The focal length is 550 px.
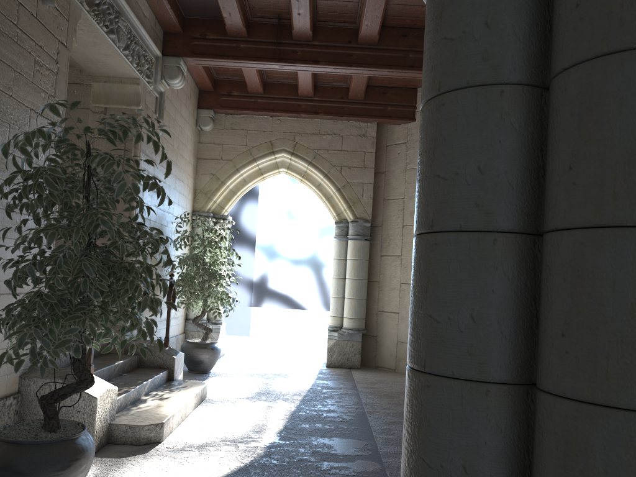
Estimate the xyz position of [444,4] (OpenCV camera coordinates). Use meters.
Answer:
(0.21, -0.44, 0.93)

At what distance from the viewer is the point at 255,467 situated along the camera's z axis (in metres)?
2.83

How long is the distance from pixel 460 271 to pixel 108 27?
363 cm

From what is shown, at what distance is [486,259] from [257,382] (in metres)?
4.60

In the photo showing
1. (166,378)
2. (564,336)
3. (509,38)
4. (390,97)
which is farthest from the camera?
(390,97)

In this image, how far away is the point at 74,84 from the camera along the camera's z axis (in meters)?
4.45

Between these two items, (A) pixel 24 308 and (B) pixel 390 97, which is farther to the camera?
(B) pixel 390 97

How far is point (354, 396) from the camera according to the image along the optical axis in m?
4.83

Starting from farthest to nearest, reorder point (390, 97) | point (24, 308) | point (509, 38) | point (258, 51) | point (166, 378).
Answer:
point (390, 97) > point (258, 51) > point (166, 378) > point (24, 308) > point (509, 38)

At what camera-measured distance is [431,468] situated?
88cm

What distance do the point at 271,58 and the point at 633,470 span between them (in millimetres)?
4858

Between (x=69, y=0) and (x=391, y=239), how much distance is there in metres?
4.29

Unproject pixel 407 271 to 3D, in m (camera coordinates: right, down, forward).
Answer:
(1.04, 0.09, 6.38)

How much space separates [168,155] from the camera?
536 centimetres

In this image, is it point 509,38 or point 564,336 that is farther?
point 509,38

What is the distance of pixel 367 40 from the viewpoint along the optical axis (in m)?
4.89

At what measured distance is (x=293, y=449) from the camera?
3171mm

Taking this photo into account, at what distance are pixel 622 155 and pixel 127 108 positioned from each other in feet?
14.6

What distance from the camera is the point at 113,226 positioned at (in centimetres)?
210

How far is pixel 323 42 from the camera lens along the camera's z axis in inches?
196

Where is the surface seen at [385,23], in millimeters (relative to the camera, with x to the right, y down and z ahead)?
(605, -2158, 4942)

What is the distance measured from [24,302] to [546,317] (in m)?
1.98

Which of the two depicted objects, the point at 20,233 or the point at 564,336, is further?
the point at 20,233
